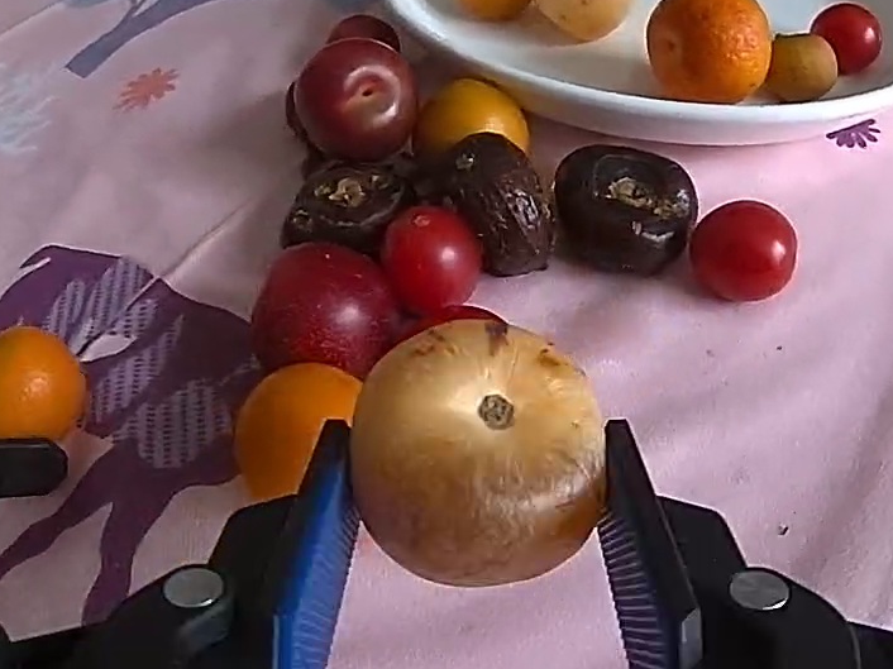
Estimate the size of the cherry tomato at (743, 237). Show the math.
Actual size ≈ 2.9 cm
Opposite edges: (743, 201), (743, 301)
Size in the image = 301 − 201 = 100 px
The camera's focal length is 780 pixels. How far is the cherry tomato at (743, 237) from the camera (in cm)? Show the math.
Depth = focal length × actual size ÷ size in the image = 780 × 2.9 ÷ 100 = 22.6 cm
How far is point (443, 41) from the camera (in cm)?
26.6
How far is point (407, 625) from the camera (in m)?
0.161
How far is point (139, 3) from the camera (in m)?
0.402
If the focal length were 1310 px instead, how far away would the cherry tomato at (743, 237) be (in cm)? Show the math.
Depth = focal length × actual size ÷ size in the image = 1310 × 2.9 ÷ 100 = 38.0 cm
